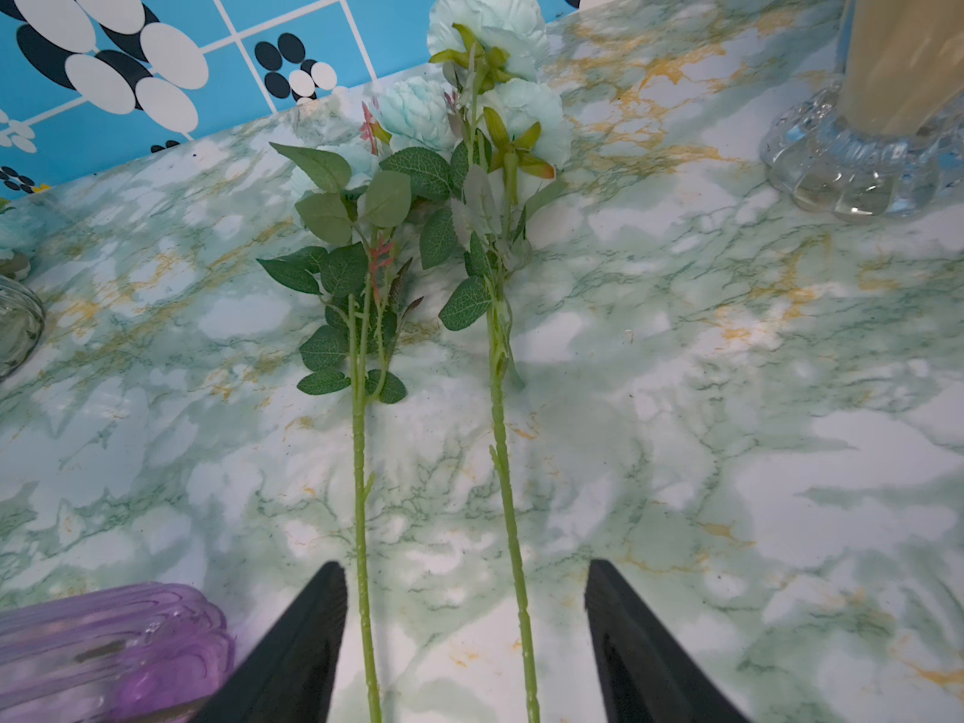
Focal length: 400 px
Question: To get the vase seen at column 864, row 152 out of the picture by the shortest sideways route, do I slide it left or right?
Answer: Right

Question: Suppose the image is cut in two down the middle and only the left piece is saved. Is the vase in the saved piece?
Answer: No

